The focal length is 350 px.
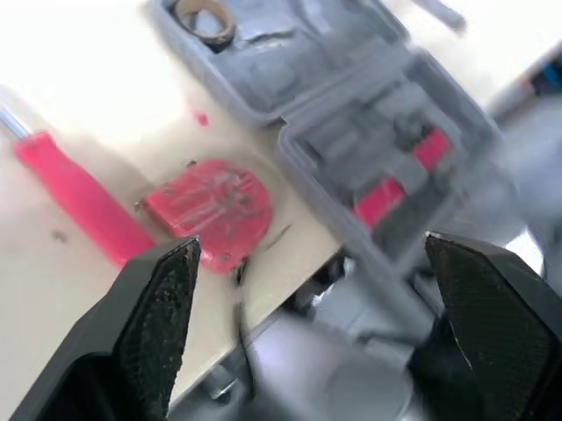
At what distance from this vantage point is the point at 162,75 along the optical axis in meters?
0.225

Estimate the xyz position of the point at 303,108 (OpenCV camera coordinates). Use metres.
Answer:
(0.012, -0.071, 0.238)

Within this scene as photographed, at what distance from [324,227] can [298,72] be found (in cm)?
11.8

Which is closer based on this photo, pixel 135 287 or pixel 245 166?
pixel 135 287

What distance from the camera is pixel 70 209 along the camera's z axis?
0.555 ft

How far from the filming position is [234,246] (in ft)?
0.615

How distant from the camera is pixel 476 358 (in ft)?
0.258

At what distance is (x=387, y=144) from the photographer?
0.252 metres

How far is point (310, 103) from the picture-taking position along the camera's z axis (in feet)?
0.797

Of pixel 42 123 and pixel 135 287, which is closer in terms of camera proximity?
pixel 135 287

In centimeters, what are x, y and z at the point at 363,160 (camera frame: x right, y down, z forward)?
(5.4, -3.5, 23.6)

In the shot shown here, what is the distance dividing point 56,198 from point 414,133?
0.795ft

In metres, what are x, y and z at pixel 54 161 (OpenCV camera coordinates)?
(-0.118, -0.025, 0.174)

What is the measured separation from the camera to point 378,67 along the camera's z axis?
28.1cm

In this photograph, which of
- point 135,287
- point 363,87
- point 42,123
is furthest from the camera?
point 363,87

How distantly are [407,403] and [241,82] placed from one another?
257mm

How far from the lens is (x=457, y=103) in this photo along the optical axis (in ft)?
0.991

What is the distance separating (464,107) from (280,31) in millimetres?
172

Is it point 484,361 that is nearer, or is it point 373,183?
point 484,361

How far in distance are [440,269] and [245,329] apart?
120 millimetres

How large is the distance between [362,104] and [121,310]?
23.6 centimetres

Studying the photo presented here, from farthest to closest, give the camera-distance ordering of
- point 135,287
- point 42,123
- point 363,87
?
1. point 363,87
2. point 42,123
3. point 135,287

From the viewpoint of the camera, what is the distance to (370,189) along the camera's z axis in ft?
0.750
